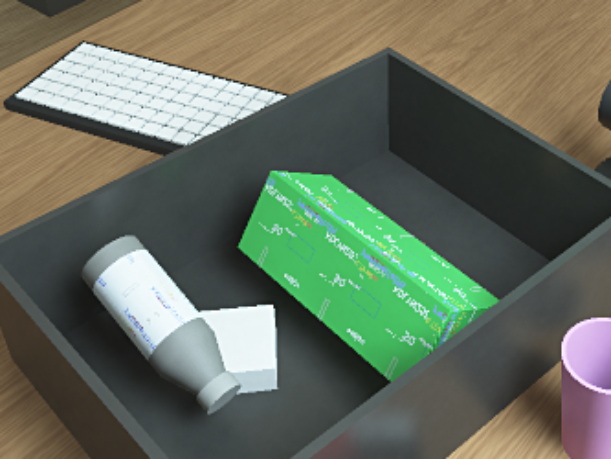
[INFO] proximity winner the surface at <560, 193> vs the surface at <443, 349>: the surface at <443, 349>
[INFO] distance camera to the bottle located at <160, 320>: 74.2cm
[INFO] the surface at <505, 248> behind the box located at <358, 270> (depth): 12.5cm
[INFO] direct distance the box located at <358, 270>–the surface at <560, 193>: 19.0cm
[INFO] the bottle located at <160, 320> distance from the surface at <443, 349>: 21.2cm
[INFO] the surface at <448, 199> camera distance: 93.5cm
